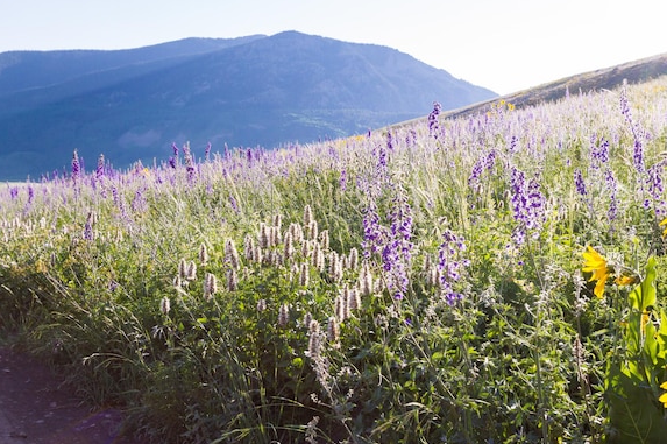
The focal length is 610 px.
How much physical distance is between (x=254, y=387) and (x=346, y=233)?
1.94 meters

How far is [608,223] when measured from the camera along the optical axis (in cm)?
384

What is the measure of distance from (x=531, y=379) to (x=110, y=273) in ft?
11.4

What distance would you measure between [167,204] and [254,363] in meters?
4.47

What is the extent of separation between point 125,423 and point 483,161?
320cm

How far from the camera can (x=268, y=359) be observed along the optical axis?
124 inches

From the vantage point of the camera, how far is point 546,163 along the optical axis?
19.2 feet

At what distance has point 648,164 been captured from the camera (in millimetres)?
5224

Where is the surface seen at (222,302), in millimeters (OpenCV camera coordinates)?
(-648, 471, 3562)

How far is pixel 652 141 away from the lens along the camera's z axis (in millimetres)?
5879

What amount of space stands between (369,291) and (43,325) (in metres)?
3.21

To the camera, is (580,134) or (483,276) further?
(580,134)

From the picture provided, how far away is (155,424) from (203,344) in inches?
25.1

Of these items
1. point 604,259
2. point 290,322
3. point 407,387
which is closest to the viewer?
point 604,259

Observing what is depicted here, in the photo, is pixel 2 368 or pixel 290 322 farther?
pixel 2 368

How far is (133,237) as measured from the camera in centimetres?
504

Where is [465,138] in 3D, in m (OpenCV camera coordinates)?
(1.54, -0.98, 7.10)

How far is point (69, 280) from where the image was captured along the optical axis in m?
5.13

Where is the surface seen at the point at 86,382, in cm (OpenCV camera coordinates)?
(-167, 109, 412)

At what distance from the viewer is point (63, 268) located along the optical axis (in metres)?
5.25

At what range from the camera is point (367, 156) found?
22.3 ft

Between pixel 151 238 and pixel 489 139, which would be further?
pixel 489 139

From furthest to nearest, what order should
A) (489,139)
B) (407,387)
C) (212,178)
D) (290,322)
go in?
(212,178), (489,139), (290,322), (407,387)
